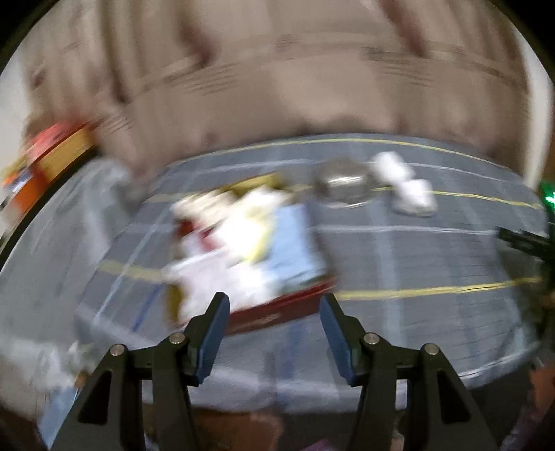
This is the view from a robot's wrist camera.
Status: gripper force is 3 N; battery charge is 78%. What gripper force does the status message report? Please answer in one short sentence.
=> The reported gripper force is 3 N.
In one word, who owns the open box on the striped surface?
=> Unknown; the photo cannot show who owns the box.
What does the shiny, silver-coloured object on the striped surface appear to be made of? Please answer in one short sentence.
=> It appears to be made of metal.
In three-dimensional space, how far apart are the shiny metal bowl located at (342, 184) and the red box located at (278, 312)? No need to be exact. Tell me briefly.
=> Approximately 0.23 meters.
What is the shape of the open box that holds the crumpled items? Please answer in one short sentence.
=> The open box is rectangular.
How far is the shiny metal bowl located at (342, 184) from where the picture was taken? No need to be exact. Answer in a sentence.
=> I'd say 0.33 meters.
What's nearer the camera in this picture, the red box located at (278, 312) or the point at (385, 212)? Answer in a sentence.
=> The red box located at (278, 312) is closer to the camera.
